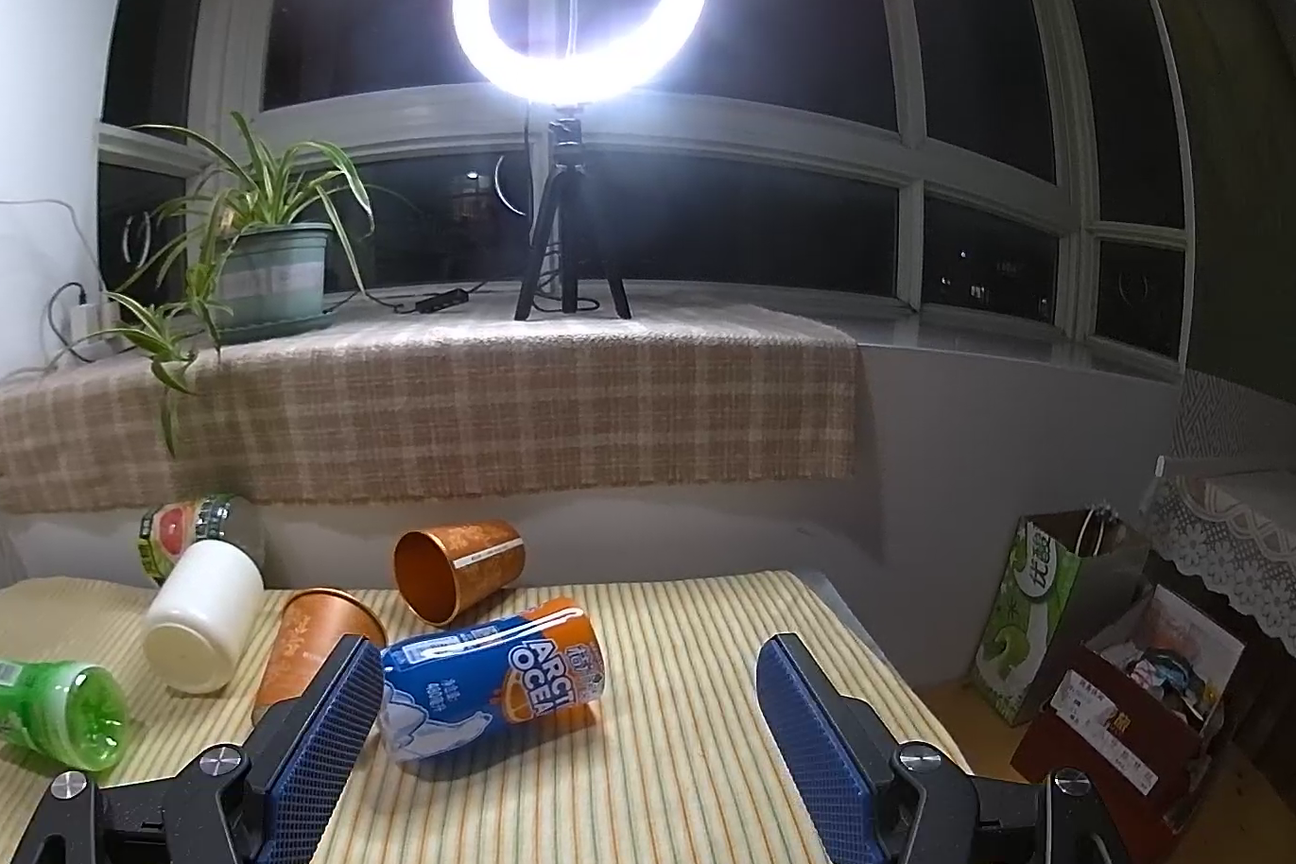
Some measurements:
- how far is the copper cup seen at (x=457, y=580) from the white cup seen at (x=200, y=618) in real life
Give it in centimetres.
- About 17.3 cm apart.
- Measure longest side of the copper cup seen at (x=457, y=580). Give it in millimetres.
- Looks like 97 mm.
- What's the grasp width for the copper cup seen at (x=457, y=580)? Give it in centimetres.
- I'd estimate 6.0 cm.
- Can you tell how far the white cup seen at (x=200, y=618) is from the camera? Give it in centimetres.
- Maybe 29.9 cm.
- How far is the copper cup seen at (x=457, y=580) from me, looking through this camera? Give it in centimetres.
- Its depth is about 38.1 cm.
